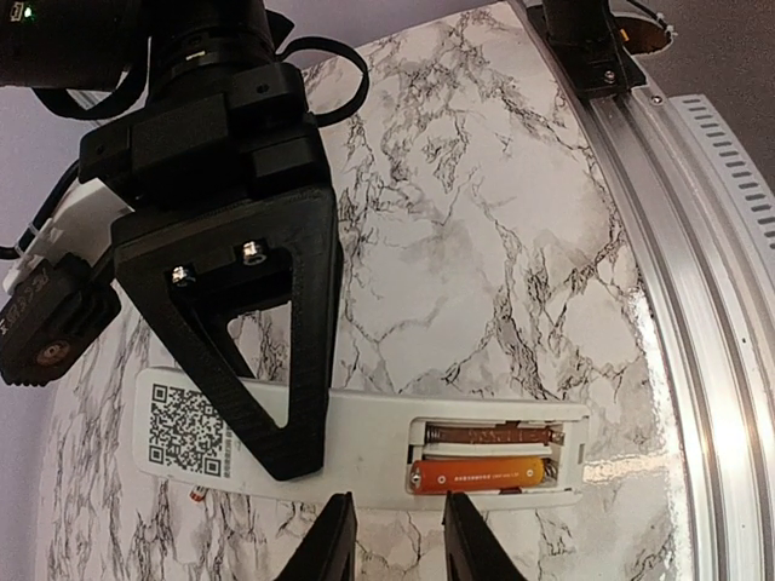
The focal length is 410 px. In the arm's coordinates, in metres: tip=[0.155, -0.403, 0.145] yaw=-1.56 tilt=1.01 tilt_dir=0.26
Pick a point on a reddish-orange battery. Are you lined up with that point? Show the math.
Reddish-orange battery: at (431, 477)
Spot straight below the gripper: (424, 511)
Gap right in the image: about 0.004 m
Gap up in the image: about 0.010 m
Image right, in the arm's axes = (cos(yaw), sin(yaw)) = (cos(-1.56), sin(-1.56)) = (0.011, -1.000)
Image up, in the arm's axes = (-sin(yaw), cos(yaw)) = (1.000, 0.011)
Move = gap right * image right + gap up * image up = 0.004 * (0.011, -1.000) + 0.010 * (1.000, 0.011) = (0.010, -0.004) m
Target = tip + move = (0.155, -0.403) + (0.010, -0.004) = (0.165, -0.407) m
Distance to move = sqrt(0.010^2 + (-0.004)^2) = 0.011 m
Lined up (within 0.02 m)? 0.011 < 0.02, so yes
